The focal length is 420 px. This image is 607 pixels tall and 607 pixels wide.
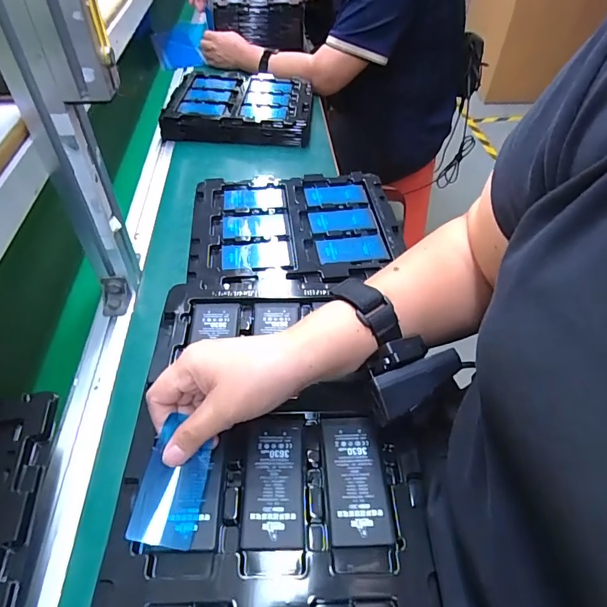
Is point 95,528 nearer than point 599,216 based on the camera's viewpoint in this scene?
No

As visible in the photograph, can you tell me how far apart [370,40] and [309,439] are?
83.7 centimetres

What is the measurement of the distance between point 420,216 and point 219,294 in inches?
42.03

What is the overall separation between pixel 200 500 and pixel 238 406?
8.1cm

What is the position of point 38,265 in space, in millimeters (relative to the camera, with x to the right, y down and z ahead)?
(-398, -59, 623)

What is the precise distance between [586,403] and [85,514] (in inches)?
16.36

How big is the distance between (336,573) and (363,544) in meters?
0.025

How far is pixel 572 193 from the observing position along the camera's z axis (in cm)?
17.3

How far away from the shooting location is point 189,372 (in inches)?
11.58

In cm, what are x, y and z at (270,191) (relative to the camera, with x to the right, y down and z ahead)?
(-5.0, -16.9, 62.1)

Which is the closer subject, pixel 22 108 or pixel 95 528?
pixel 22 108

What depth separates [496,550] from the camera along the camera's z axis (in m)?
0.207

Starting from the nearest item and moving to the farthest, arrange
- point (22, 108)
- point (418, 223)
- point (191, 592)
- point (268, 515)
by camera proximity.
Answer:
1. point (191, 592)
2. point (268, 515)
3. point (22, 108)
4. point (418, 223)

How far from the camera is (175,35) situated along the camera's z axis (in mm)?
1065

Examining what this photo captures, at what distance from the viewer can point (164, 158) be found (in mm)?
757

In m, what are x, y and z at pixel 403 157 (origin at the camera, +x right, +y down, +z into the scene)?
(0.280, -0.413, 1.166)

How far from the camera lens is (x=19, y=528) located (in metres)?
0.312

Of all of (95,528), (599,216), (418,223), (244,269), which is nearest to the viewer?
(599,216)

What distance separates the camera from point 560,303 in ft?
0.538

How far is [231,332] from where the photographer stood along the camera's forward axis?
0.404 metres

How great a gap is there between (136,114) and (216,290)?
30.13 inches

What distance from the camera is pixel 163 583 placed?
276mm

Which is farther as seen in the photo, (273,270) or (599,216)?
(273,270)
